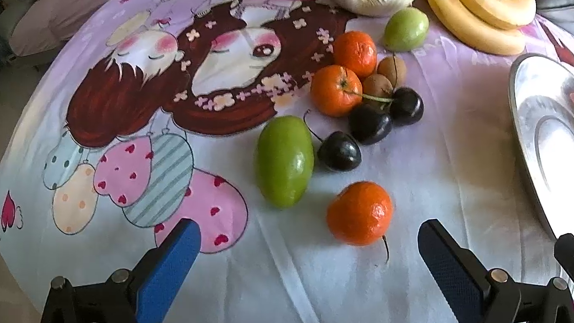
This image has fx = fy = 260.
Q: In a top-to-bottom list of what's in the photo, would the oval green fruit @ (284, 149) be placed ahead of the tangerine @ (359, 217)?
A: Yes.
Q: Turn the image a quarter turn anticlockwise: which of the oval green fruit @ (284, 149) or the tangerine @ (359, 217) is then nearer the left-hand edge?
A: The oval green fruit.
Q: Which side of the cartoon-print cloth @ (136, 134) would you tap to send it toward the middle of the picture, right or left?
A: Left.
